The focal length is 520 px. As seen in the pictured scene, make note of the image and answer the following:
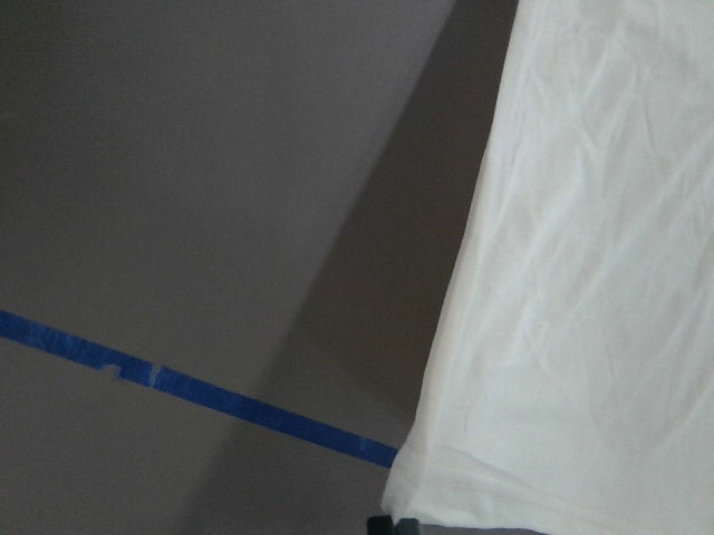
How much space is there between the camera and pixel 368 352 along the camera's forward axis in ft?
0.77

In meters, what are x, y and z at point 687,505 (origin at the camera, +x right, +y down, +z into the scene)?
(0.168, 0.120, 0.262)

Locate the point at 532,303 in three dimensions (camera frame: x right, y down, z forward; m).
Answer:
(0.081, 0.015, 0.239)

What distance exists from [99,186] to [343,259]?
10.3 centimetres

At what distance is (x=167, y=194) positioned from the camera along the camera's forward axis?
213 mm

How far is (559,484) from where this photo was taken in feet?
0.80

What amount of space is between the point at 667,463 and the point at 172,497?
23.7cm

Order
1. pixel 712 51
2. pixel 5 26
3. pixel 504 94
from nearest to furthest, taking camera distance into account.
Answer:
pixel 5 26, pixel 504 94, pixel 712 51

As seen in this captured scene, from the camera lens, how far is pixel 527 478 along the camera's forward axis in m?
0.23

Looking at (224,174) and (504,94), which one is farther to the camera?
(504,94)

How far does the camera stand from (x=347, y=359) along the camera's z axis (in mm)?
232

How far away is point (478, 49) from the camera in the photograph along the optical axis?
0.24m

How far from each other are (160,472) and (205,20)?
18.7 centimetres

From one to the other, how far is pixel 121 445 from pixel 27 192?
0.11 m

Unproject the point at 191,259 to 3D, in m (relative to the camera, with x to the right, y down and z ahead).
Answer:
(-0.069, -0.005, 0.216)

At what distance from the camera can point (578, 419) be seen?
0.25 meters

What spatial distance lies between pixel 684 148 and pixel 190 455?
27.6 cm

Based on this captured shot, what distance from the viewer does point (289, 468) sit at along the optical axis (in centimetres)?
22.8

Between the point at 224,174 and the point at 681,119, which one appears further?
the point at 681,119

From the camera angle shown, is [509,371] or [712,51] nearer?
[509,371]

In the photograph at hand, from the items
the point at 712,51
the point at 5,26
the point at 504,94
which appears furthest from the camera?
the point at 712,51

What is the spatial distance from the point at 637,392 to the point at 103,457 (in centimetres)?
24.7

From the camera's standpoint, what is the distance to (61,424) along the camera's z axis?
206 mm
